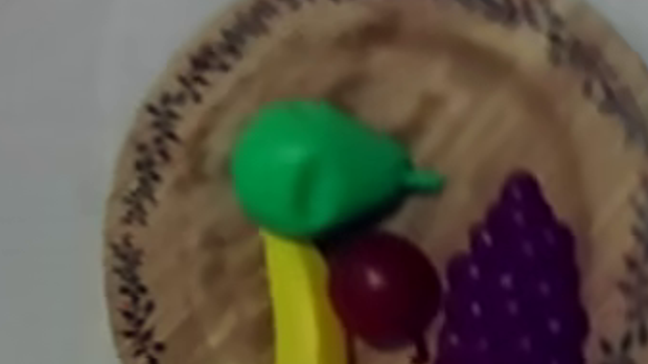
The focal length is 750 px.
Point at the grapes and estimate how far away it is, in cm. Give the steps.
Pixel: (512, 322)
Edges: (442, 322), (585, 335)
Size in the image = √((585 - 442)² + (335 - 322)²) = 144 px
Actual size ≈ 6.3 cm
Distance = focal length · actual size / size in the image = 750 · 6.3 / 144 = 32.8 cm
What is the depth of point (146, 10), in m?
0.45
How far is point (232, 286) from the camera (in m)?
0.41
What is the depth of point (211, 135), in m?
0.42
